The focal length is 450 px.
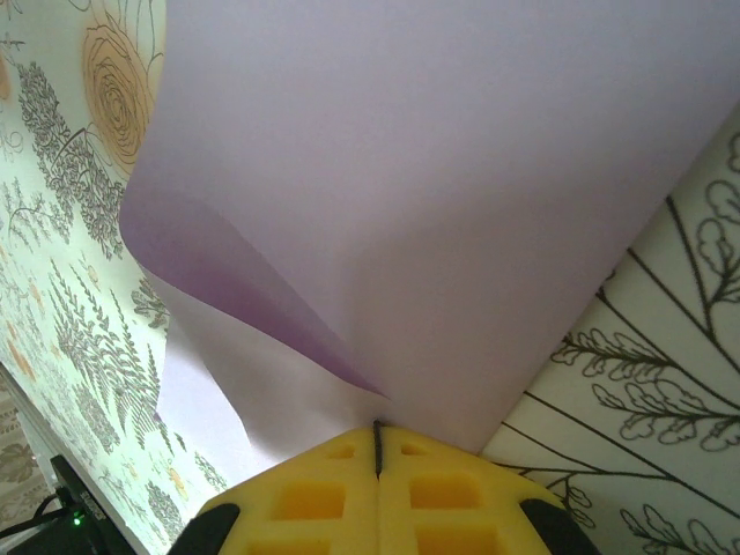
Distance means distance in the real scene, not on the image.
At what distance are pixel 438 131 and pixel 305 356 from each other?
5.9 centimetres

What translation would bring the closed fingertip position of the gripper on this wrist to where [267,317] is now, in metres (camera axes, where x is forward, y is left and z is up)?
(0.012, 0.026, 0.026)

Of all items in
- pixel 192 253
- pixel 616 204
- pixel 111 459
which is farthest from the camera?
pixel 111 459

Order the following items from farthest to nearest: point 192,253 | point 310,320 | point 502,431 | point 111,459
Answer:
point 111,459
point 192,253
point 310,320
point 502,431

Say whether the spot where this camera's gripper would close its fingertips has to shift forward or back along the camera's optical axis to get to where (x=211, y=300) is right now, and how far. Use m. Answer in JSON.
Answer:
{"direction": "forward", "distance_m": 0.026}

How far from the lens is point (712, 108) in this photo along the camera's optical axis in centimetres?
4.2

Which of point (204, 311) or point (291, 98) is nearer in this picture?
point (291, 98)

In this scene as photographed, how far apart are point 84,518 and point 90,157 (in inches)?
15.92

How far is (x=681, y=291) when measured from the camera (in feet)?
0.162

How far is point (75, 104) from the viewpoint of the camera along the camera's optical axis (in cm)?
13.8

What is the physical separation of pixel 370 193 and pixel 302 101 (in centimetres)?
2.1

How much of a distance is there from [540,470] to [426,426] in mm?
21

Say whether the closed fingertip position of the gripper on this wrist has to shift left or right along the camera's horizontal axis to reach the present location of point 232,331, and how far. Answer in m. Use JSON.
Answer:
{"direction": "left", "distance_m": 0.038}

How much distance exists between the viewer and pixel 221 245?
108mm

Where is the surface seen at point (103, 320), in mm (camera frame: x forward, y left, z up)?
(199, 120, -19)

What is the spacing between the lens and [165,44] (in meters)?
0.096

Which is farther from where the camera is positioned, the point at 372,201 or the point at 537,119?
the point at 372,201

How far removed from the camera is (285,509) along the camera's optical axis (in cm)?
6.7

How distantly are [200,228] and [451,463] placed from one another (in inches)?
3.13

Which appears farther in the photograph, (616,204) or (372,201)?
(372,201)

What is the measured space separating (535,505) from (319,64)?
7.3 centimetres

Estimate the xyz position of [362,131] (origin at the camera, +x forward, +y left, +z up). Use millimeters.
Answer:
(71, 2, 23)

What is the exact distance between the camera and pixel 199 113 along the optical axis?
3.82 inches

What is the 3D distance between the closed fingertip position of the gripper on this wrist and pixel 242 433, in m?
0.064

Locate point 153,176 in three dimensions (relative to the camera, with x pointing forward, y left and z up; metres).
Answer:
(0.117, 0.057, 0.026)

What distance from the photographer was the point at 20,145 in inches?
7.50

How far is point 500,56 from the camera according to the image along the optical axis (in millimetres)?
54
